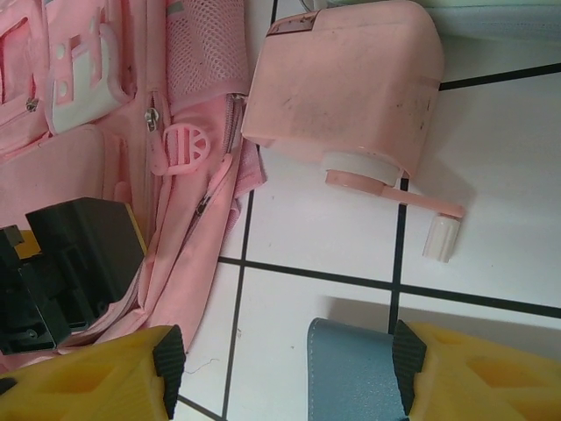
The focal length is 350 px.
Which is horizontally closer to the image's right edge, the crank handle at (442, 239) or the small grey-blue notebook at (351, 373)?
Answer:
The crank handle
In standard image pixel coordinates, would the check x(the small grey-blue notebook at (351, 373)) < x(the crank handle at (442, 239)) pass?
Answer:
Yes
